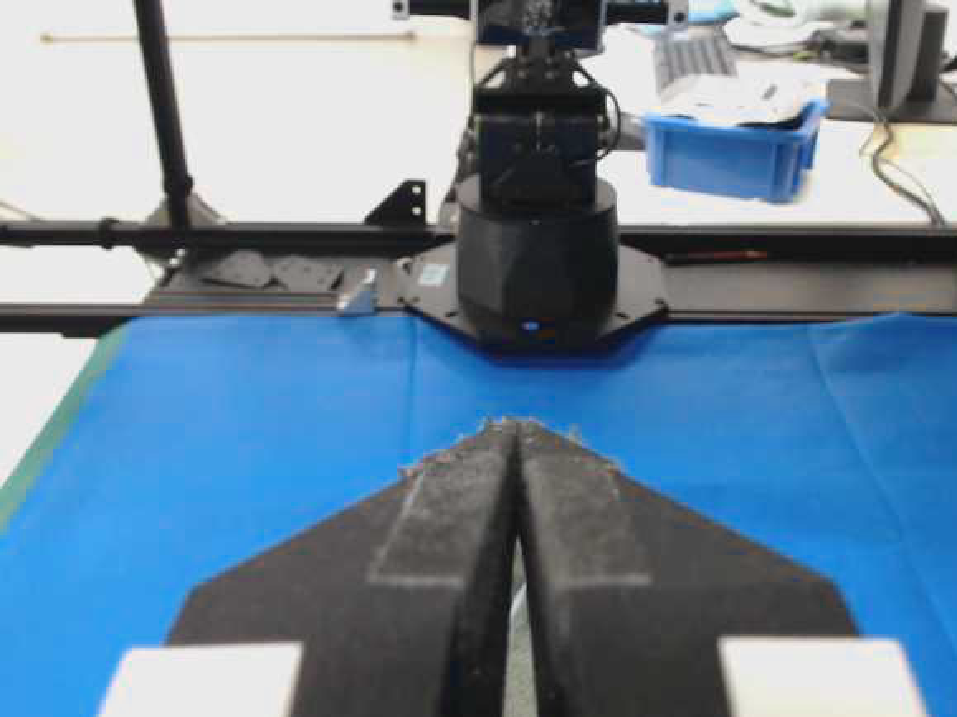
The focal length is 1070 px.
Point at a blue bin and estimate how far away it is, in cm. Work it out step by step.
Position in the image: (729, 161)
Edge pixels: (648, 165), (814, 150)
Size in pixels = sqrt((814 - 648)^2 + (165 - 150)^2) = 167 px
Physical size: about 18.0 cm
Distance = focal length * physical size / size in pixels = 1070 * 18.0 / 167 = 115.3 cm
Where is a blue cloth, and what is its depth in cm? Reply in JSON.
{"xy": [883, 450], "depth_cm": 68.5}
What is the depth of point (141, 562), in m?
0.57
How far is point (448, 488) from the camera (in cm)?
12.1
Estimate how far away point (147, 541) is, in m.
0.58
